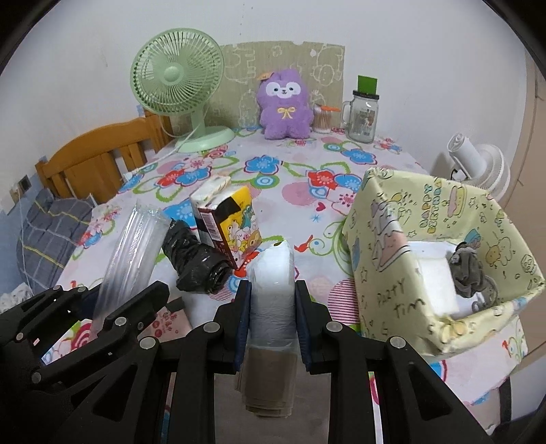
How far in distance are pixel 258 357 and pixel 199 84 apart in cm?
47.7

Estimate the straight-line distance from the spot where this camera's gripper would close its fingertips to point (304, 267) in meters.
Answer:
0.10

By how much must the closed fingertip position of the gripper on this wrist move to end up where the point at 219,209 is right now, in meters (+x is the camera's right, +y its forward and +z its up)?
(-0.046, 0.049, 0.058)

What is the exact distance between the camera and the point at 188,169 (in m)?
0.41

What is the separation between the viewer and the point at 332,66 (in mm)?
455

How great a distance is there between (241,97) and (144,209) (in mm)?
582

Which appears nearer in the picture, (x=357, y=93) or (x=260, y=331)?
(x=260, y=331)

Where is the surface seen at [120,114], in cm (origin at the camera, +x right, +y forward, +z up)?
(-55.1, 52.4, 43.5)

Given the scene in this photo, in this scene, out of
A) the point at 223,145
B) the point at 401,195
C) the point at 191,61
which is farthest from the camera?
the point at 223,145

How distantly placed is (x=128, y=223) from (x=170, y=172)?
0.34 meters

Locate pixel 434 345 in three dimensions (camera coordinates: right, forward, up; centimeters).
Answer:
(7.7, 6.6, -5.2)

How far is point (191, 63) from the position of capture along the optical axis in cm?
29.9

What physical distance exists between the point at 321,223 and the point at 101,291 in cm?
24.6

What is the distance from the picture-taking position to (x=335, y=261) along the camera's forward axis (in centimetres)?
22.3

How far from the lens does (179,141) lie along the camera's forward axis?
507 millimetres

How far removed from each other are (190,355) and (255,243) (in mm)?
174

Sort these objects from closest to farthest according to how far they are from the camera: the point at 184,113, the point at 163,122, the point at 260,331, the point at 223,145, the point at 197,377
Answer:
1. the point at 197,377
2. the point at 260,331
3. the point at 184,113
4. the point at 223,145
5. the point at 163,122

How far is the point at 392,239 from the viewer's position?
0.382 feet

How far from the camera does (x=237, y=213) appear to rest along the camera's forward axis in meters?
0.19

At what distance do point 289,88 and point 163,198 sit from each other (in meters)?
0.41

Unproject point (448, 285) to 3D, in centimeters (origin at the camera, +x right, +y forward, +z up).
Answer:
(17.8, 15.0, -5.1)

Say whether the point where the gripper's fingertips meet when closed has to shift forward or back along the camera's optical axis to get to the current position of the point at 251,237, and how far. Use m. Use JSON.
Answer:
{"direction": "forward", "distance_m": 0.092}

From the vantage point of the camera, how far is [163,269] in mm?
222

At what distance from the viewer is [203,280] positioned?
0.577 ft

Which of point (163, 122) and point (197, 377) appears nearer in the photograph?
point (197, 377)

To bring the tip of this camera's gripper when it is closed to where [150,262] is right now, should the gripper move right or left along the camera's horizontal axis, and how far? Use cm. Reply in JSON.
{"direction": "left", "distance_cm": 7.8}

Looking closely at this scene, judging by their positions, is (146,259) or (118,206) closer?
(146,259)
